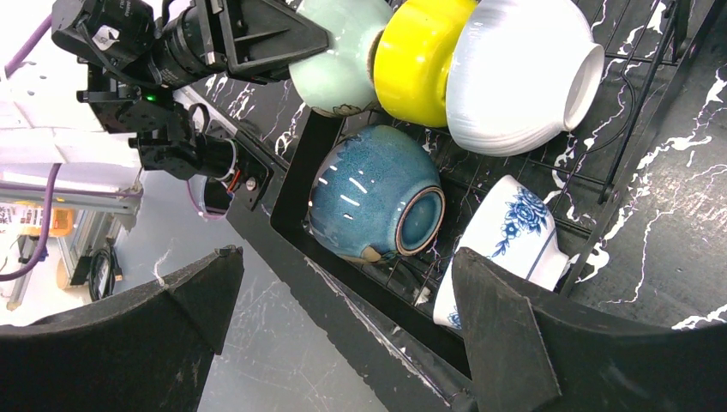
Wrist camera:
**More than 8.2 centimeters wide: is that true of the blue flower bowl at (377, 196)? Yes or no?**
Yes.

**What distance separates the white bowl at (525, 69) from the camera? A rough figure will do. Answer in a sentence.**
The distance from the camera to the white bowl at (525, 69) comes out to 22 centimeters.

**What's the distance from my viewpoint to the yellow bowl at (412, 60)? A rough figure will do. Answer in a sentence.**
The camera depth at the yellow bowl at (412, 60) is 27 centimeters.

